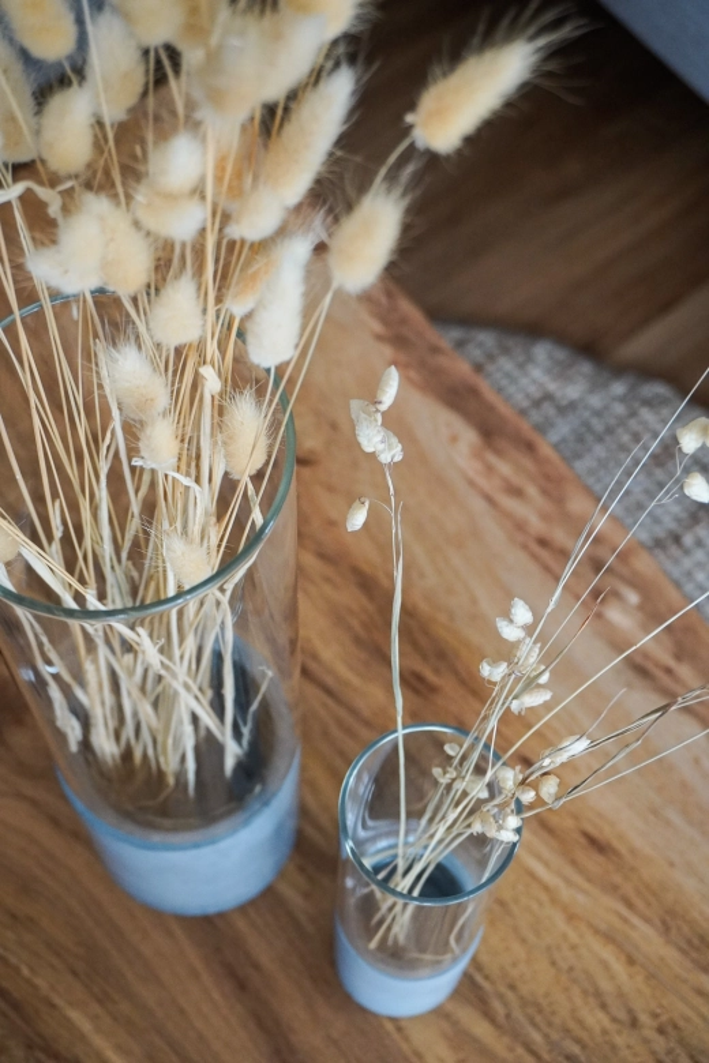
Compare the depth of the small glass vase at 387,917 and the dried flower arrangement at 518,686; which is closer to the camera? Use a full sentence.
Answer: Between the dried flower arrangement at 518,686 and the small glass vase at 387,917, the nearer to the camera turns out to be the dried flower arrangement.
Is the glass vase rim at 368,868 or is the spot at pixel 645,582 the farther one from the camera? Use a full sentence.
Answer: Of the glass vase rim at 368,868 and the spot at pixel 645,582, the more remote from the camera is the spot at pixel 645,582.
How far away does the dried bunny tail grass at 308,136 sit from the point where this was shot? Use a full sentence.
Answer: The range from the camera to the dried bunny tail grass at 308,136 is 50.5 cm.
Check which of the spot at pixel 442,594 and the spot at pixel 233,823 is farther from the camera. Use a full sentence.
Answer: When the spot at pixel 442,594 and the spot at pixel 233,823 are compared by camera distance, the farther is the spot at pixel 442,594.
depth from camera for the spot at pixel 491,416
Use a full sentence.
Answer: The estimated depth of the spot at pixel 491,416 from the camera is 85.9 cm.
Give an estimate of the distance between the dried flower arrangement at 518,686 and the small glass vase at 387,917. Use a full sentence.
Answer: From the dried flower arrangement at 518,686 to the small glass vase at 387,917 it is 14.7 cm.
